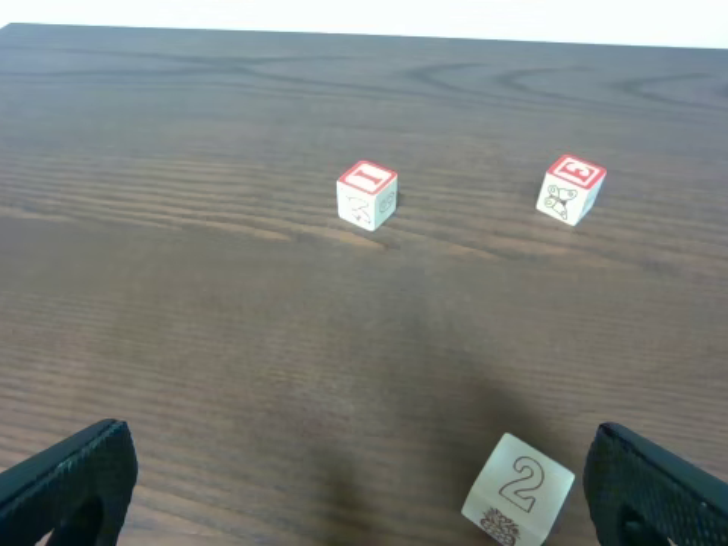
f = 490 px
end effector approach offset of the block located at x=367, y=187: 24 cm
